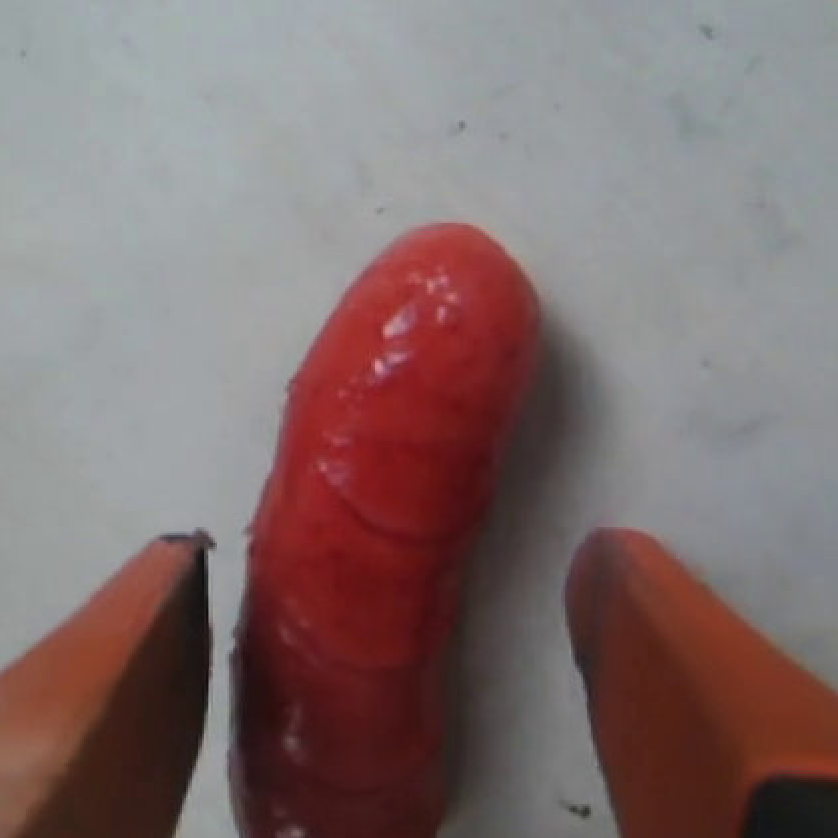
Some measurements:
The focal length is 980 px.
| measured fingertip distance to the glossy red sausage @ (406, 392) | 3.0 centimeters. |
